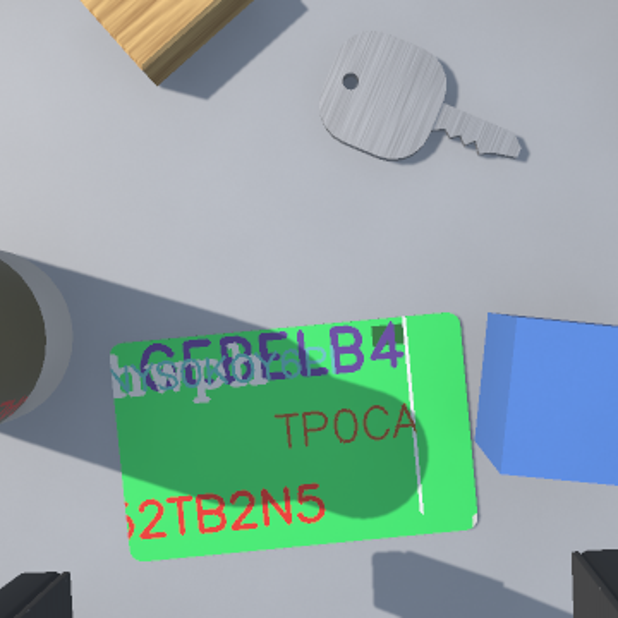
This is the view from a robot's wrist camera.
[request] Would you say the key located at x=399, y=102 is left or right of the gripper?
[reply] right
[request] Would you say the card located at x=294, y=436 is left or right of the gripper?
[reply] left
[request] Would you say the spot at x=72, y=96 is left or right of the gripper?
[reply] left
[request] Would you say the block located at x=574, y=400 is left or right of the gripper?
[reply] right
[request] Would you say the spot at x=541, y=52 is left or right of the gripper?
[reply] right
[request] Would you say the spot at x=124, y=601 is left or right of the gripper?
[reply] left
